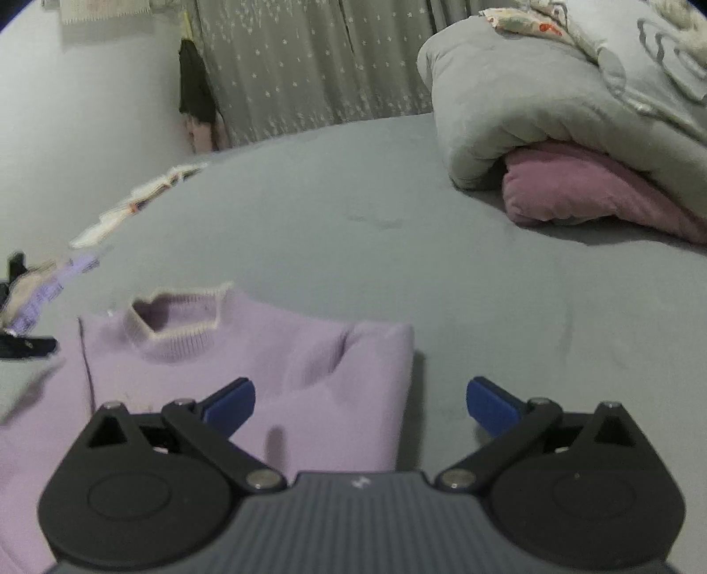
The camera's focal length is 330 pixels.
Question: distance camera the spot at (202, 566)
Answer: Approx. 3.2 cm.

Question: How far off is the spot at (367, 230) from the spot at (433, 57)?
Answer: Approx. 37.5 cm.

Question: Quick one: the spot at (323, 266) nearer the lens than the spot at (524, 437)? Return a boolean.
Answer: False

Question: Camera-to-spot at (367, 230) range?
Answer: Approx. 36.7 cm.

Question: depth of the spot at (98, 234)
Answer: Approx. 82.8 cm.

Question: In this image, is the spot at (90, 380) over 42 cm away from the camera? Return a boolean.
Answer: False

